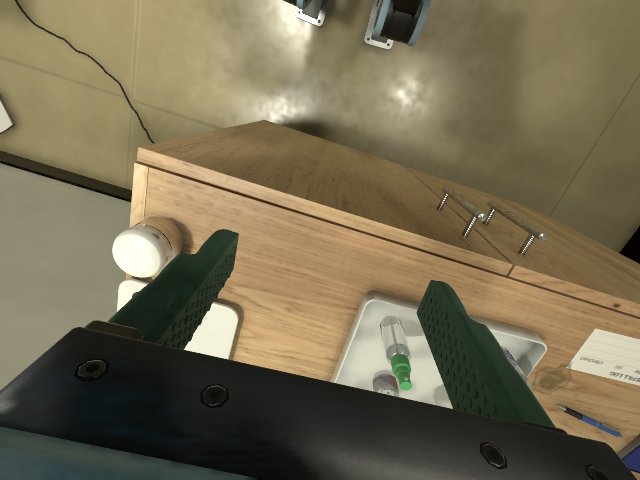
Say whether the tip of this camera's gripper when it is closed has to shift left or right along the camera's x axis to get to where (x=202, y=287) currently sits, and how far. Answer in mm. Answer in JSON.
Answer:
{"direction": "left", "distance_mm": 45}

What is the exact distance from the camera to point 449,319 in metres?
0.12

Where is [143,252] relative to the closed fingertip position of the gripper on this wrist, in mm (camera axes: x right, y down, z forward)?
(-208, -2, 215)

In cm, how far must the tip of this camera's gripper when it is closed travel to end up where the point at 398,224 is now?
29.3

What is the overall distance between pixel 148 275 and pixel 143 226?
0.06 m

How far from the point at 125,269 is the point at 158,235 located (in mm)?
56

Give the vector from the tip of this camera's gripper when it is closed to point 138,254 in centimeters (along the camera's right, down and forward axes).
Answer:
(-21.4, 0.0, 21.6)

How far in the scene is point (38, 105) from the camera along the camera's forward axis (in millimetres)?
1154

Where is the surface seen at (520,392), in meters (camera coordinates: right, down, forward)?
(0.058, 0.044, 0.093)

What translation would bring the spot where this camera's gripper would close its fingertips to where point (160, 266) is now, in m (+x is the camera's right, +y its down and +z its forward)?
(-0.195, 0.015, 0.227)

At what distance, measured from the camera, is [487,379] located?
9.5 centimetres

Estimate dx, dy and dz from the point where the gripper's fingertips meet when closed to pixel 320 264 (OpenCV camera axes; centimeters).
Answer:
(-0.5, 1.7, 28.0)

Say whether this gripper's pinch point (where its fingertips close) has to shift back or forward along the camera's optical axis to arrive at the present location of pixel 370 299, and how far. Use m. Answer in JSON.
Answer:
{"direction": "forward", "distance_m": 0.267}

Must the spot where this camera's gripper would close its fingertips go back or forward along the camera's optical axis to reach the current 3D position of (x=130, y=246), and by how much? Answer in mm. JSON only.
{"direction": "forward", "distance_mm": 212}

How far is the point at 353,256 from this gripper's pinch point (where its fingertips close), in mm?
276

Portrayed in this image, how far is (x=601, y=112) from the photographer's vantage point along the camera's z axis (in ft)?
3.54

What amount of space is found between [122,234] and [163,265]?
0.06m

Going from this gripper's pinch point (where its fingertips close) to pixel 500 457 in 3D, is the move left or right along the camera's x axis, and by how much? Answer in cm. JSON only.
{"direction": "right", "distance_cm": 2.7}

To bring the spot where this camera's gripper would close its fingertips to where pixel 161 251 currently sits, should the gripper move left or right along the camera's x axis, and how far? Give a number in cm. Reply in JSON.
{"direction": "left", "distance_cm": 19.1}

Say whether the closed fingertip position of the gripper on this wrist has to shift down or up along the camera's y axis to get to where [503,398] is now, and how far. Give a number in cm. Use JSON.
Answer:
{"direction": "down", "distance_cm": 2.8}
